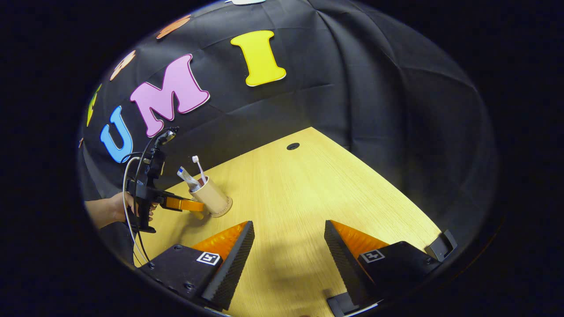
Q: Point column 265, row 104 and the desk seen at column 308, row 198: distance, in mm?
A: Estimated: 451 millimetres.
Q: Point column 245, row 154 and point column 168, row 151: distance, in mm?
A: Estimated: 395 millimetres.
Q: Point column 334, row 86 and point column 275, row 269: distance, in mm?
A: Estimated: 715 millimetres.
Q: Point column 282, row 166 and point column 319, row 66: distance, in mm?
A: Estimated: 503 millimetres.
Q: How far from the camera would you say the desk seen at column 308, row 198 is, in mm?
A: Its depth is about 305 millimetres.
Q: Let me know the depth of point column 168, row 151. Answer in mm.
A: About 522 millimetres from the camera.
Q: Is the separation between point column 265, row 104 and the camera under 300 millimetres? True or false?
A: False
